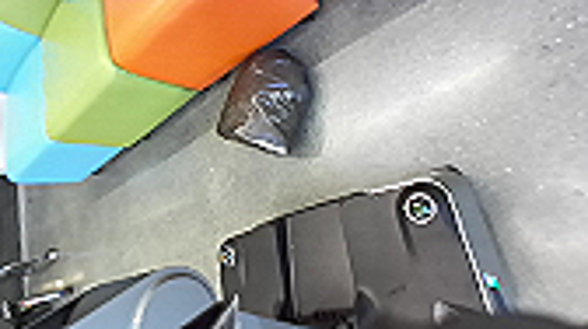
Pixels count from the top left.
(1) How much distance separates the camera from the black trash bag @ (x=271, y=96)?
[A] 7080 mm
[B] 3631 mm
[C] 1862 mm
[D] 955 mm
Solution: [D] 955 mm
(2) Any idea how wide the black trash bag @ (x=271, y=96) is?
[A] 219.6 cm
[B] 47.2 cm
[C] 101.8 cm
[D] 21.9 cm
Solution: [D] 21.9 cm
